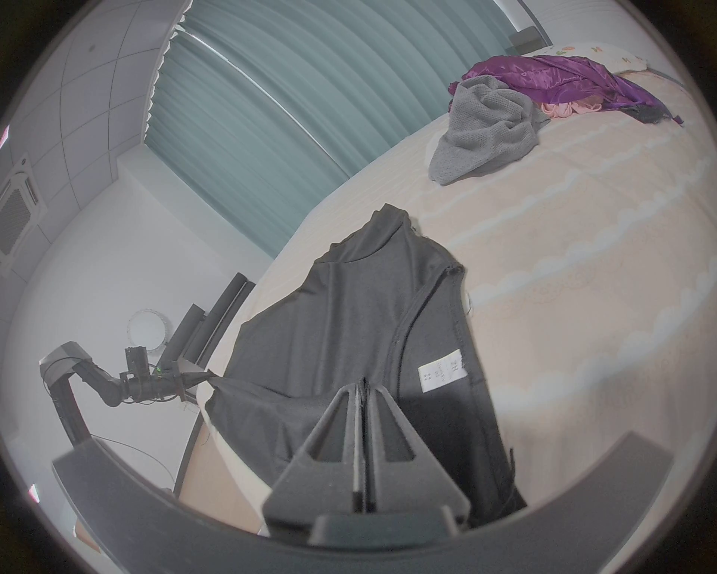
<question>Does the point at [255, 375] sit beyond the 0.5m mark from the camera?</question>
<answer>No.</answer>
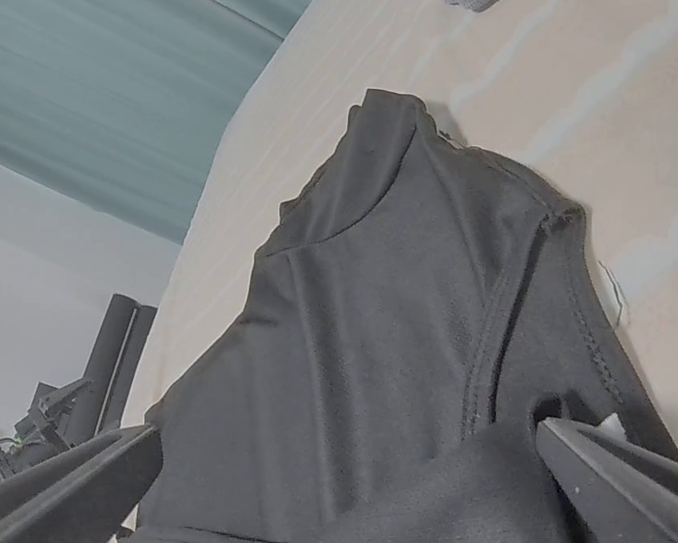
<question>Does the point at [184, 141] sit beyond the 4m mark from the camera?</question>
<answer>No.</answer>
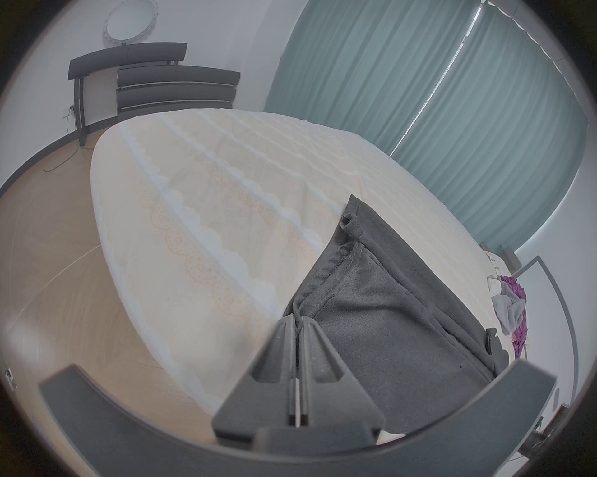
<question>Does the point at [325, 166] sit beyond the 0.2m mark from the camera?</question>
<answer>Yes.</answer>
